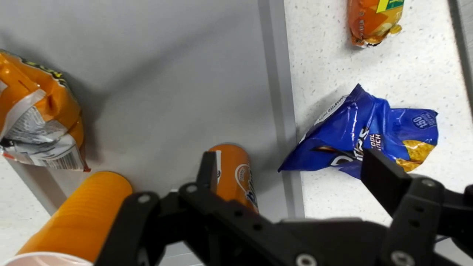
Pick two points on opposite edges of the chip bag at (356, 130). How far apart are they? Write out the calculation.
Actual size ≈ 12.4 cm
Edges: (311, 126), (438, 139)
Size in pixels = √((438 − 311)² + (139 − 126)²) = 128 px
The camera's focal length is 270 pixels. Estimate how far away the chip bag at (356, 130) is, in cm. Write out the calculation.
Distance from the camera = focal length × actual size / size in pixels = 270 × 12.4 / 128 = 26.2 cm
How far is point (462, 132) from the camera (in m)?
0.320
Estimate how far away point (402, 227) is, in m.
0.084
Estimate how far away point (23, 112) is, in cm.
22.1
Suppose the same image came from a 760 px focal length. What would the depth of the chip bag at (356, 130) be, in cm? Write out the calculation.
Distance from the camera = focal length × actual size / size in pixels = 760 × 12.4 / 128 = 73.6 cm
